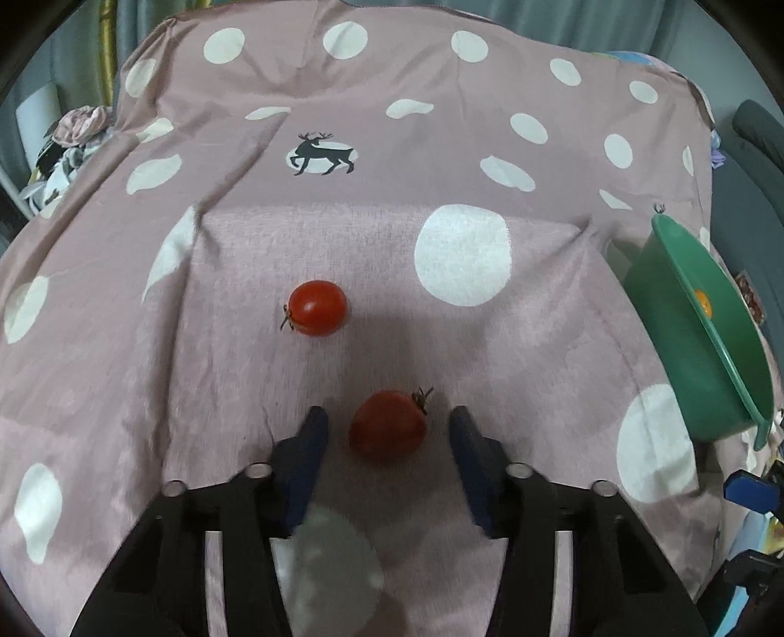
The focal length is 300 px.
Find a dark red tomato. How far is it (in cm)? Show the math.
Location: (317, 308)
Edge pixels: (287, 303), (347, 312)
Size in pixels = √((347 - 287)² + (312 - 303)²) = 61 px
Physical size ≈ 2.9 cm
Depth = focal length × physical size / size in pixels = 300 × 2.9 / 61 = 14.3 cm
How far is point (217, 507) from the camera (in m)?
0.063
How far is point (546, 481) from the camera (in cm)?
6.9
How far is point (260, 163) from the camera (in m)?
0.224
